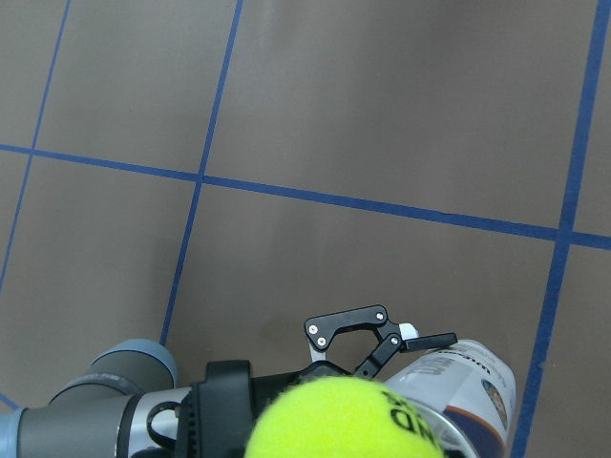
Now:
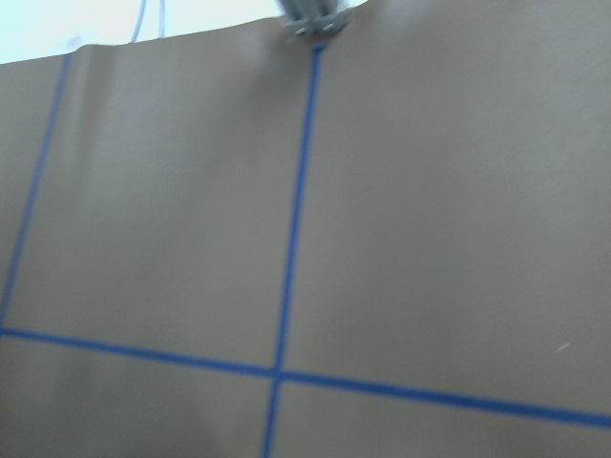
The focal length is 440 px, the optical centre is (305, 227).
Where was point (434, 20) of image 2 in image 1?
out of view
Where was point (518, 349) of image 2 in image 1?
out of view
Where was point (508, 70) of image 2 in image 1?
out of view
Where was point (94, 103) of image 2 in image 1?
out of view
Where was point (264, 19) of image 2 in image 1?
out of view
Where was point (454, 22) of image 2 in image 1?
out of view
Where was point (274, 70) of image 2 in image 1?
out of view
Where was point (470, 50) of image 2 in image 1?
out of view
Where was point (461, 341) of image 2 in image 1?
out of view
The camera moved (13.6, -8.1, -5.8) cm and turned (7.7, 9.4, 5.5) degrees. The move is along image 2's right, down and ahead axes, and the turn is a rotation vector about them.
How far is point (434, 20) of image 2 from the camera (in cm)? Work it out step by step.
Same point in image 1: out of view, so can't triangulate
Estimated depth ≈ 46.4 cm
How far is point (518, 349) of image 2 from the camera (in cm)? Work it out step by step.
Same point in image 1: out of view, so can't triangulate
Estimated depth ≈ 36.5 cm
